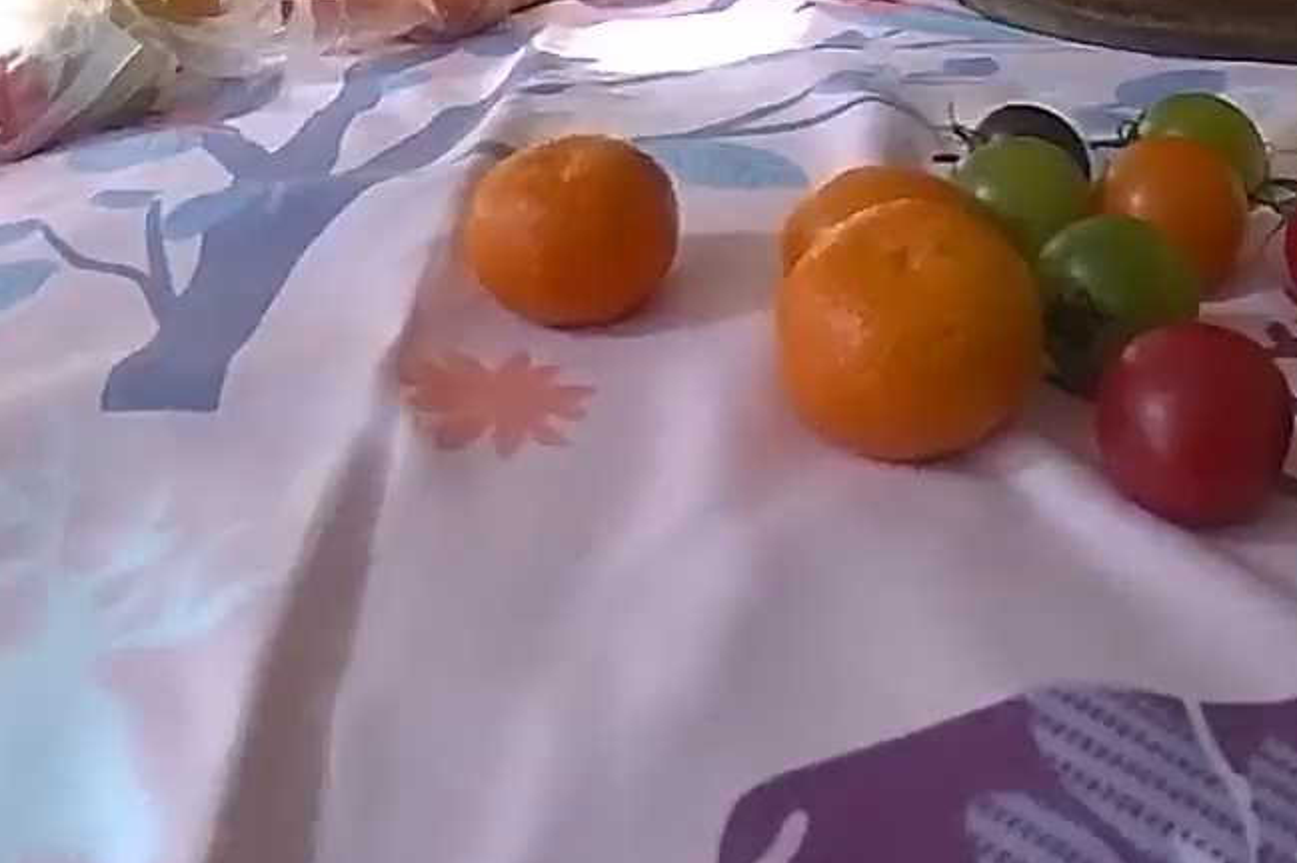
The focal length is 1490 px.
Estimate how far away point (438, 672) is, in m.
0.190
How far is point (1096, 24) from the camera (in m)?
0.431
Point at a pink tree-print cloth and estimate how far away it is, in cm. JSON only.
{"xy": [88, 584], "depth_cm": 20.1}
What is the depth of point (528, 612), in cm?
19.9
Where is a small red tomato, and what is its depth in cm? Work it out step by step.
Position in the image: (1188, 404)
Opposite edges: (1195, 322), (1195, 526)
Span in pixels = 526 - 322 = 204 px
True span ≈ 3.0 cm
Distance from the camera = focal length × true span / span in pixels = 1490 × 3.0 / 204 = 21.9 cm
